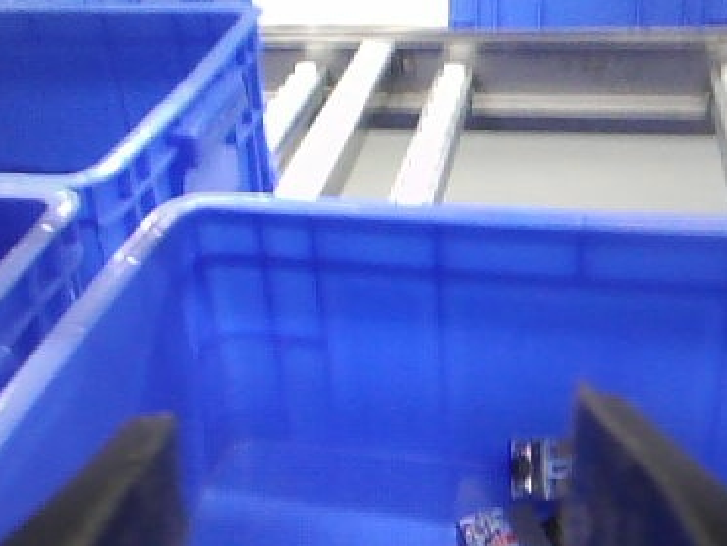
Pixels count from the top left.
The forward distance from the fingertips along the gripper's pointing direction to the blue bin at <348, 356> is 0.35m.
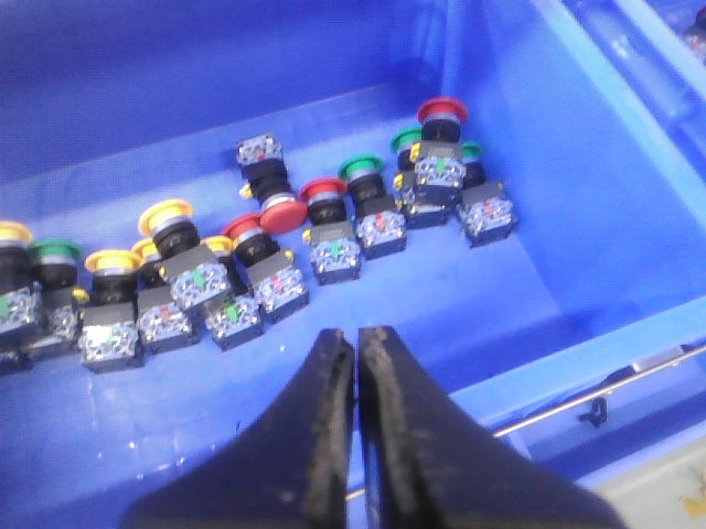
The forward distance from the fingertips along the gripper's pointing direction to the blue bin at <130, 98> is 0.33m.
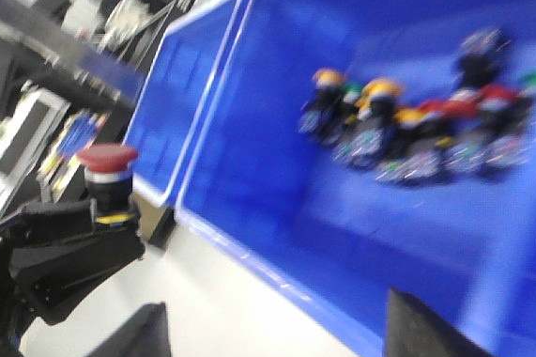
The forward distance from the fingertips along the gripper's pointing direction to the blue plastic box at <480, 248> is 0.24m.
